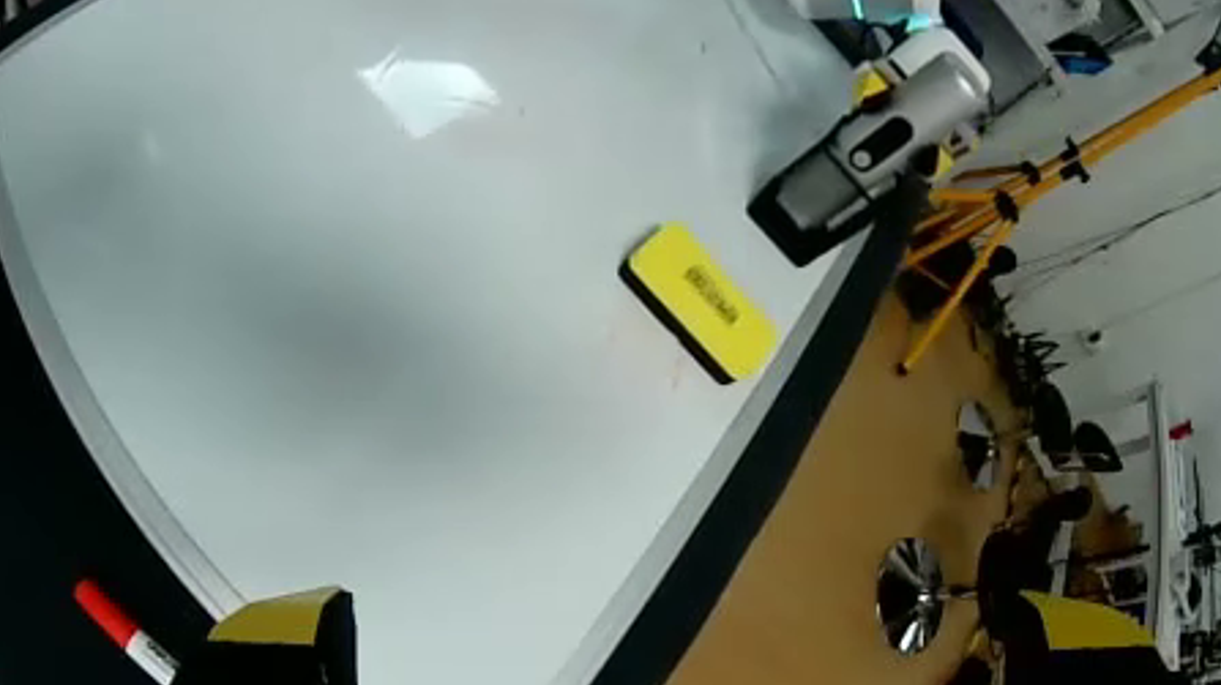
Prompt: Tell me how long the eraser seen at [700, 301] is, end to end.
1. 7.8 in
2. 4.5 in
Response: 2

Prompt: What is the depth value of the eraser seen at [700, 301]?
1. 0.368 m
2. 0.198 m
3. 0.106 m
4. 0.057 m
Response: 1

